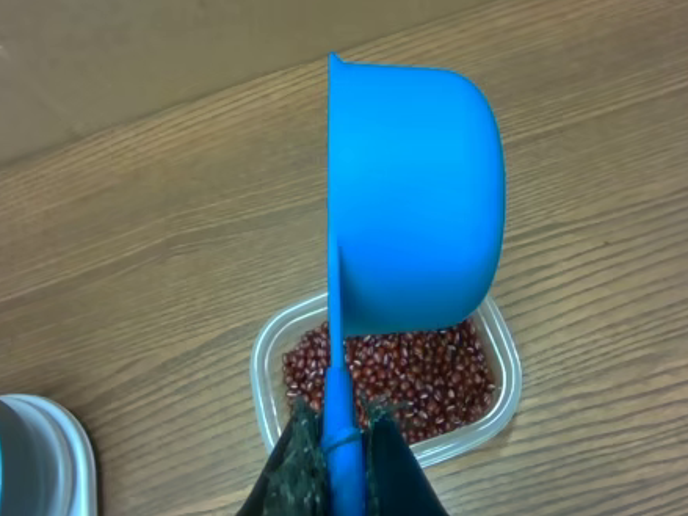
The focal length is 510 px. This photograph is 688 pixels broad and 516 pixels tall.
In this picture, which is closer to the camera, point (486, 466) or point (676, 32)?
point (486, 466)

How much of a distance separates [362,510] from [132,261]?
435 mm

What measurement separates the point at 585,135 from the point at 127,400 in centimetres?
44.4

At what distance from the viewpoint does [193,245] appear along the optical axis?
0.456 meters

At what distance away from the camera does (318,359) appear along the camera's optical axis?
348mm

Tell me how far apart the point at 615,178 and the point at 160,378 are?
40.8cm

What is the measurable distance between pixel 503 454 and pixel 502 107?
0.988ft

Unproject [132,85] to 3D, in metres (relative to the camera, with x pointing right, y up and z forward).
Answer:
(-0.206, 0.168, 0.496)

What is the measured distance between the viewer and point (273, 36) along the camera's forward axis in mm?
493

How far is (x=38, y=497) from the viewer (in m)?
0.325

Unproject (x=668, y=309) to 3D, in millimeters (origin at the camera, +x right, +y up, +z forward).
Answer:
(241, -38, 369)

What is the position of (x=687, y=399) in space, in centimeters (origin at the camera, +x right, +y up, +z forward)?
(23.7, -9.7, 34.3)

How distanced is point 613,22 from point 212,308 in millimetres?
468

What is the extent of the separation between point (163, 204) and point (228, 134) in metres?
0.093

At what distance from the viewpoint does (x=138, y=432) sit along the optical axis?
39.5cm

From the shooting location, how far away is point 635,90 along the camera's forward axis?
45.1cm

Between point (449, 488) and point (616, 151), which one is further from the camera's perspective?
point (616, 151)

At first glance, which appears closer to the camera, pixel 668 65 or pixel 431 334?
pixel 431 334

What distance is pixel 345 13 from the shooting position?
0.492 metres

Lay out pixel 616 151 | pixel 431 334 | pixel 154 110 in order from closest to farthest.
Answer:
pixel 431 334
pixel 616 151
pixel 154 110

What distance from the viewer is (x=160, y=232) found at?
1.533 feet

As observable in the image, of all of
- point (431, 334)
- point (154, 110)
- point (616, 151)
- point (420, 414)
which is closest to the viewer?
point (420, 414)

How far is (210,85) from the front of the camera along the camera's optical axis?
1.714 ft
